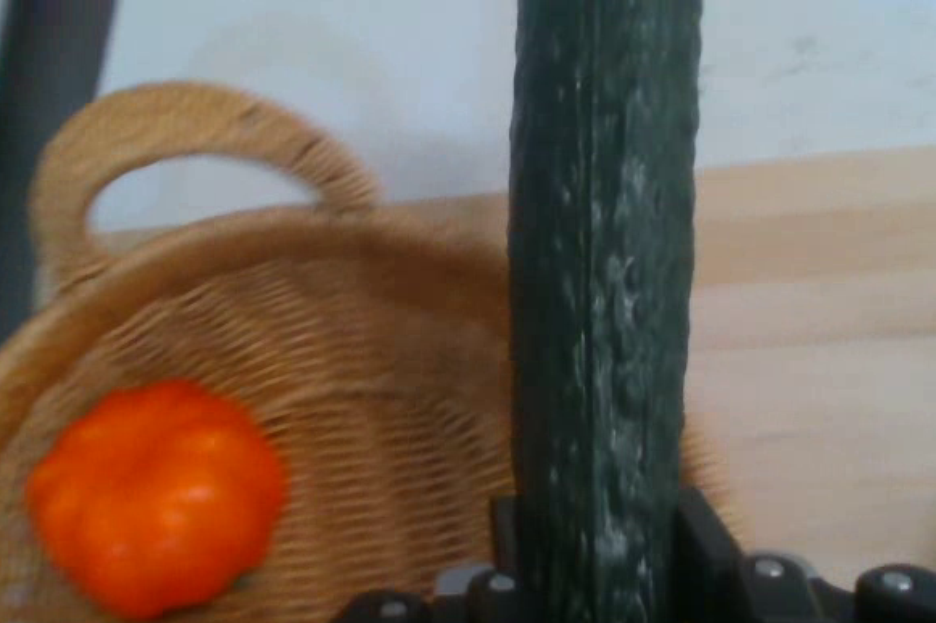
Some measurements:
Question: Is the orange pepper at (157,490) small enough across to fit a 4.6 cm opening?
Answer: No.

Question: Need depth of the orange pepper at (157,490) from the camera. Roughly is fine.
Answer: 29 cm.

